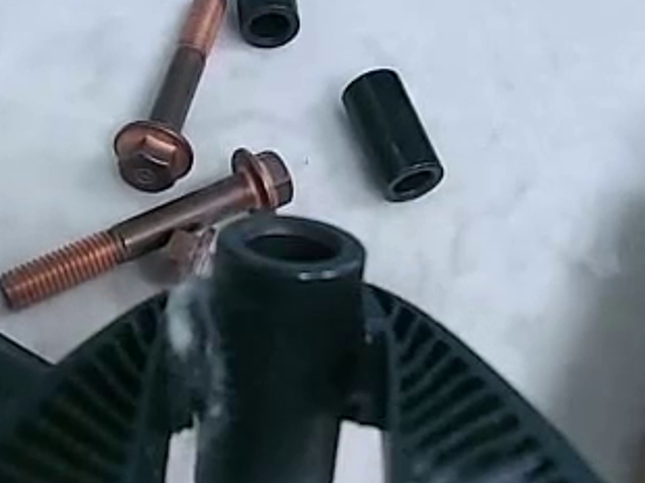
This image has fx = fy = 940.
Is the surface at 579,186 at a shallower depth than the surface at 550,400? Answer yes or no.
No.
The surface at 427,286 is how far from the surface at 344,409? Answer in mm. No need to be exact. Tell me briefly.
About 128 millimetres.
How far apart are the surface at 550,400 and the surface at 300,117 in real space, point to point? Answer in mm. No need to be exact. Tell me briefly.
roughly 105 millimetres
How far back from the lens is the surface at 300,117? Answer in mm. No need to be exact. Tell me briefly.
Looks like 276 millimetres.
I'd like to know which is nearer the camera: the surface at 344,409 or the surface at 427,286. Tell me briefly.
Looks like the surface at 344,409.
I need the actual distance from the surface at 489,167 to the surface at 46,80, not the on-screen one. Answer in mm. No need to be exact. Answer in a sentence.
That's roughly 132 millimetres.
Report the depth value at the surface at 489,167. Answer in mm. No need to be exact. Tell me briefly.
Roughly 279 millimetres from the viewpoint.
